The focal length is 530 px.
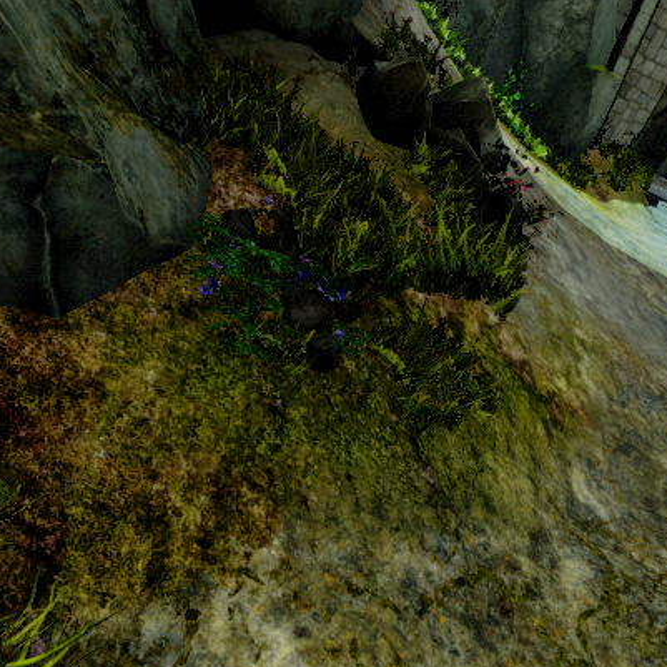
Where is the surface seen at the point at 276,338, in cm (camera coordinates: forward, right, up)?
(316, -32, -5)

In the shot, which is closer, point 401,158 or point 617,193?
point 401,158

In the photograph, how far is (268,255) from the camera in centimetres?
350

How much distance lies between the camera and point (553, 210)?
8.88 meters

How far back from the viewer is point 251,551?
7.75 ft

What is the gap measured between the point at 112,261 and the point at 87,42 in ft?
5.50

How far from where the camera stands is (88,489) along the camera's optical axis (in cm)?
220

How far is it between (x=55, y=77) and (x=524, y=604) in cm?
376

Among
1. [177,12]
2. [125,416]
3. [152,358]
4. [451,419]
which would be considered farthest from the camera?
[177,12]

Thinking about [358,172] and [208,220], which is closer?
[208,220]

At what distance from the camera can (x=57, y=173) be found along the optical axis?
250 centimetres

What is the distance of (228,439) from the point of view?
2711mm

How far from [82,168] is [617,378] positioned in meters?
5.59

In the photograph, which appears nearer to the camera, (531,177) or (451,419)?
(451,419)

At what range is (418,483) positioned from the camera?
317 centimetres

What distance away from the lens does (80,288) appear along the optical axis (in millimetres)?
2826

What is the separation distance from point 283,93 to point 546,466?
415 cm

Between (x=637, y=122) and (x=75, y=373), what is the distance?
855 inches

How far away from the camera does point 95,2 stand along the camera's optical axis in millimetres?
3905

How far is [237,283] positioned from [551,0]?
1291 centimetres

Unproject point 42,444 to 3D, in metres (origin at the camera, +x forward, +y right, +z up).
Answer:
(2.24, -1.18, -0.47)

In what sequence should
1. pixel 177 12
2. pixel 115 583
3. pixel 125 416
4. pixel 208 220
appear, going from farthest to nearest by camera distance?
pixel 177 12
pixel 208 220
pixel 125 416
pixel 115 583

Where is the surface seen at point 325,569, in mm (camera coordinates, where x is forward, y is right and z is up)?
(2476, -36, -1158)
